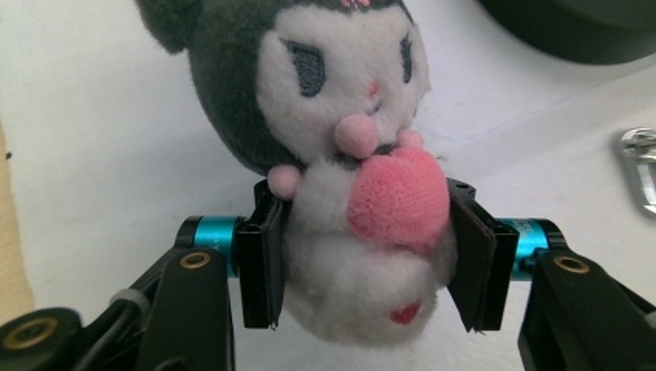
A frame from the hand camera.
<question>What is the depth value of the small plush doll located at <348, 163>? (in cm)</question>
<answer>Looks like 6.2 cm.</answer>
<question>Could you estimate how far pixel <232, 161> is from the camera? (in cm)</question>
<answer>The camera is 15.8 cm from pixel <232, 161>.</answer>
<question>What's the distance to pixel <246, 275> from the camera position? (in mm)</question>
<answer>Its depth is about 76 mm.</answer>
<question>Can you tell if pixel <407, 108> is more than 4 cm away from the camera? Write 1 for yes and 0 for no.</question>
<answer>1</answer>
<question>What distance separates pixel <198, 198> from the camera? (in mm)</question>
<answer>The depth is 153 mm.</answer>
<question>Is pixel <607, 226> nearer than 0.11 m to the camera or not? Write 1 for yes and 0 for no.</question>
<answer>0</answer>
